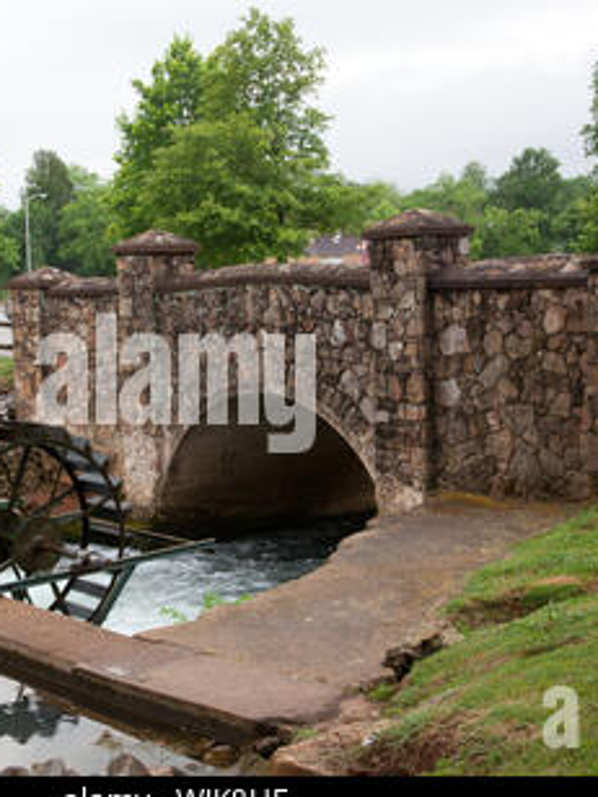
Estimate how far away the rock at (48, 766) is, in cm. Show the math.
Opposite edges: (30, 770), (70, 771)
Physical size ≈ 20.9 cm
Apparent size = √((70 − 30)² + (771 − 770)²) = 40 px
Focal length ≈ 1160 px
Depth = focal length × physical size / apparent size = 1160 × 20.9 / 40 = 606.1 cm
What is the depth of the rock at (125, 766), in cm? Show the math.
Opposite edges: (106, 770), (149, 770)
Physical size ≈ 22.1 cm
Apparent size = 149 − 106 = 43 px
Depth = focal length × physical size / apparent size = 1160 × 22.1 / 43 = 596.2 cm
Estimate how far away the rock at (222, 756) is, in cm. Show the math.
Opposite edges: (198, 755), (240, 758)
Physical size ≈ 22.2 cm
Apparent size = √((240 − 198)² + (758 − 755)²) = 42 px
Depth = focal length × physical size / apparent size = 1160 × 22.2 / 42 = 613.1 cm
